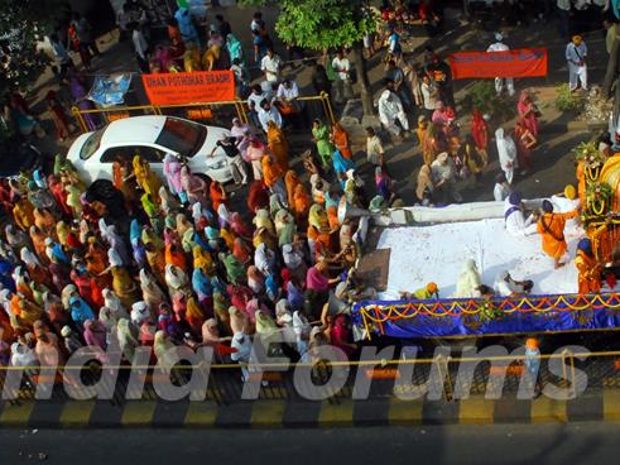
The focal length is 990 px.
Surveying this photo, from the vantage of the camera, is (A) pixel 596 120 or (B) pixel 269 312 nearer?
(B) pixel 269 312

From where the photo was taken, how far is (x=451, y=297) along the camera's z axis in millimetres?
13894

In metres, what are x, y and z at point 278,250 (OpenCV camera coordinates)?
(-0.49, 0.29, 15.53)

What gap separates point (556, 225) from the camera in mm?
13806

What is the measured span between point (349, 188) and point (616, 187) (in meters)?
4.21

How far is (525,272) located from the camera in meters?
14.0

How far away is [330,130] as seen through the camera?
1951 centimetres

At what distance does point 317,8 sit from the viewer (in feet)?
58.7

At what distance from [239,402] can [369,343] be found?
6.82 ft

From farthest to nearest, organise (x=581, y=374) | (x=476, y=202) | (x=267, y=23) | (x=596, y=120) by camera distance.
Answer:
(x=267, y=23) → (x=596, y=120) → (x=476, y=202) → (x=581, y=374)

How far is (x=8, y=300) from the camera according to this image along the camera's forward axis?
600 inches

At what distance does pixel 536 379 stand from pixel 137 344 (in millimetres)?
5596

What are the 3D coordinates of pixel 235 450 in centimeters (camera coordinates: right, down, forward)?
(-105, 306, 1391)

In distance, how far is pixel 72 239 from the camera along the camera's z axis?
16.1 m

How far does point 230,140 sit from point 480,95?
15.9 ft

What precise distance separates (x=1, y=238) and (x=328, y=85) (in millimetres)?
7238

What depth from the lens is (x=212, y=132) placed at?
62.7 ft

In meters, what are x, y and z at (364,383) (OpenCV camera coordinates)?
(0.76, 2.12, 13.99)

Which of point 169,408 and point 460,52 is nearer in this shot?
point 169,408

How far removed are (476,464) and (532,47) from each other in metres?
11.2

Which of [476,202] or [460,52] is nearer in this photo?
[476,202]

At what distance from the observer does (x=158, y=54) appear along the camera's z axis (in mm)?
22024

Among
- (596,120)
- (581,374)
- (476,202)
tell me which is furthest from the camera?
(596,120)
